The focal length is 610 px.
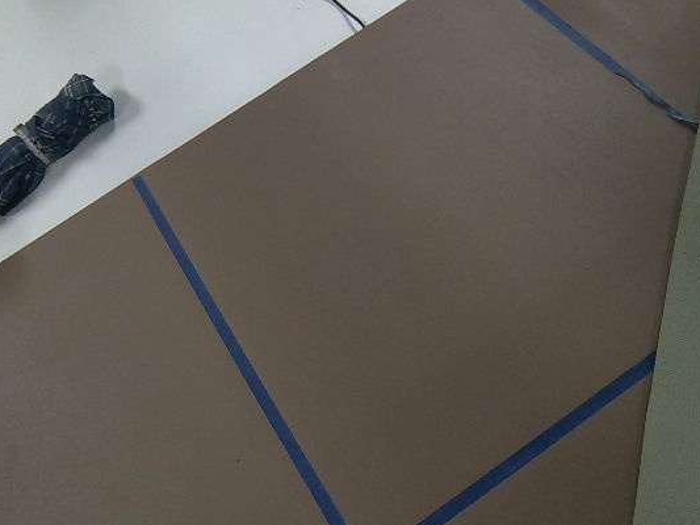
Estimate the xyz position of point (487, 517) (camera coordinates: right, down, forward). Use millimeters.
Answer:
(91, 170, 401)

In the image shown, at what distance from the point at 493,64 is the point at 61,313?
441mm

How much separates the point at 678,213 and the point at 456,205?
0.167m

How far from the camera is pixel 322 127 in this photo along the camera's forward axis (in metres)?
0.561

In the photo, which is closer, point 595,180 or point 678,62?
point 595,180

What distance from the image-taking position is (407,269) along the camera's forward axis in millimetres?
487

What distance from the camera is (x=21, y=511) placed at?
46.2cm

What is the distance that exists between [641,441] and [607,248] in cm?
14.3

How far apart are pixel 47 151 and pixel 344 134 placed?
377mm

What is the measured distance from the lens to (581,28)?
0.555 meters

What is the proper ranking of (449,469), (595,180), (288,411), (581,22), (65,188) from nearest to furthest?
(449,469), (288,411), (595,180), (581,22), (65,188)

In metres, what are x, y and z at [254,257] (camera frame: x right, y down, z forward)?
(-0.081, -0.004, 0.518)

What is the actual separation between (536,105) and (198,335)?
1.134ft

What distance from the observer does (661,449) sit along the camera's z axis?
399 millimetres

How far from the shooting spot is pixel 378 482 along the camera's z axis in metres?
0.424

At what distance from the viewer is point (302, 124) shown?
1.862 feet

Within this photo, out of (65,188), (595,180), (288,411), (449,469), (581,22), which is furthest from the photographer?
(65,188)

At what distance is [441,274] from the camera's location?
0.480 metres

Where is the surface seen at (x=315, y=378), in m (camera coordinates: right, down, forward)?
(-0.026, 0.089, 0.464)

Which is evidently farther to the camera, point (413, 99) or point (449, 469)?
point (413, 99)

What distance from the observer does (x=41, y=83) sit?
31.47 inches

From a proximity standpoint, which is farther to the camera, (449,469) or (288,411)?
(288,411)

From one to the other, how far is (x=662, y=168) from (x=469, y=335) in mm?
205
